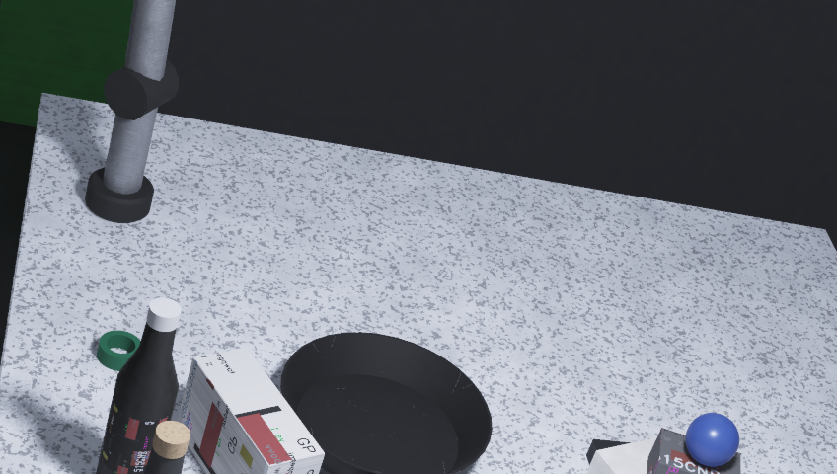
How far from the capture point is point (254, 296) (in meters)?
2.029

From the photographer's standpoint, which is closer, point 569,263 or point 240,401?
point 240,401

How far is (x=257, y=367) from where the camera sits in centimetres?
176.4

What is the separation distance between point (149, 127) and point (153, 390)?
0.502 meters

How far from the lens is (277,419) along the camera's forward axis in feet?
5.602

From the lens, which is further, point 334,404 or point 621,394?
point 621,394

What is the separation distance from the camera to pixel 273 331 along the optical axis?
6.513 ft

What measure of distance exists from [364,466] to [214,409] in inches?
7.68

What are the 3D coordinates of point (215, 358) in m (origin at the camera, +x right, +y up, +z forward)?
(-0.210, -0.126, 1.758)

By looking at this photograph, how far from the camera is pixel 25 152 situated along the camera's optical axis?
349.0 centimetres

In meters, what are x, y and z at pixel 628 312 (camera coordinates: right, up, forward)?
(0.274, -0.099, 2.217)

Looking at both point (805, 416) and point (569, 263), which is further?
point (569, 263)

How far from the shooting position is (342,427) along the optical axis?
1872 mm

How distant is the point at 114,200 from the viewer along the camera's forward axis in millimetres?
2056

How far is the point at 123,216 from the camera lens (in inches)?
81.44

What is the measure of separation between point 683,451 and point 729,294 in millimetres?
545

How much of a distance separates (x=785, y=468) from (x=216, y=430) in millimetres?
718
